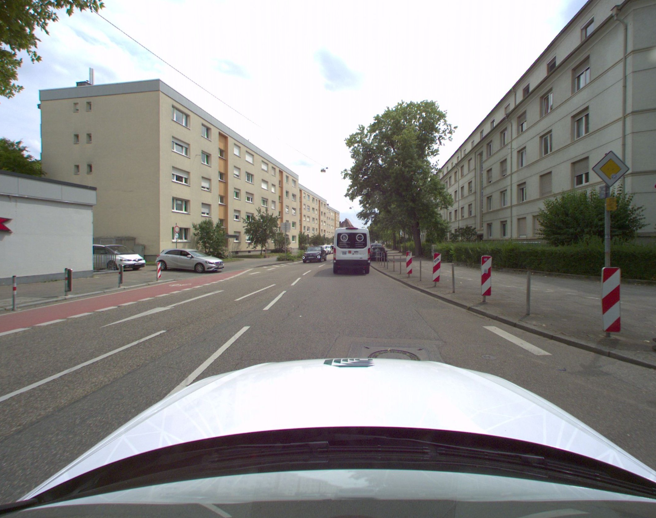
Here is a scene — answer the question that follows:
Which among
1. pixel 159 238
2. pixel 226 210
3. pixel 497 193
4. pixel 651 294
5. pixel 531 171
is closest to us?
pixel 651 294

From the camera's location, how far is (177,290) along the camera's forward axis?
456 inches

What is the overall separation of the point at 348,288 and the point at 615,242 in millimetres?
9833

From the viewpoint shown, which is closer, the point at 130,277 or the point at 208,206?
the point at 130,277

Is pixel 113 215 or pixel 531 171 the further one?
pixel 113 215

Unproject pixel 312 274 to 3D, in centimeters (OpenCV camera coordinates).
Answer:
(-82, 80, 1632)

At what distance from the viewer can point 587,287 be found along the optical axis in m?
9.02

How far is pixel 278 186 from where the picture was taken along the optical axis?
5205cm

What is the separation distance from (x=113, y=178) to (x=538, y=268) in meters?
32.7

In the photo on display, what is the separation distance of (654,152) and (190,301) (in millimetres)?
21347

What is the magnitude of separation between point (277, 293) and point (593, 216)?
43.1 ft

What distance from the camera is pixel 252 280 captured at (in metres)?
14.1

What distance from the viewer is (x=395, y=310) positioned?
7.03m

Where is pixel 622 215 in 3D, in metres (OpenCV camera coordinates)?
(12.14, -1.77, 11.57)

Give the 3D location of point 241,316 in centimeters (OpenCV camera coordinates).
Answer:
(-187, 124, 674)

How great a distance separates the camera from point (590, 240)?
36.1ft

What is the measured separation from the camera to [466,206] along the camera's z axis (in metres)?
40.9

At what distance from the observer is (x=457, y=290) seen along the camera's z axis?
10.0 meters

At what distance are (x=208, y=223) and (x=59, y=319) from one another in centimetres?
2510

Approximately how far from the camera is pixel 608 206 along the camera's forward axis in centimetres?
1203

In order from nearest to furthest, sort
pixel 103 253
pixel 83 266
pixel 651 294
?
1. pixel 651 294
2. pixel 83 266
3. pixel 103 253

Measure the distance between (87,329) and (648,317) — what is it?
1093 centimetres

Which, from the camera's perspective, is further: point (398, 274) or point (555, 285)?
point (398, 274)
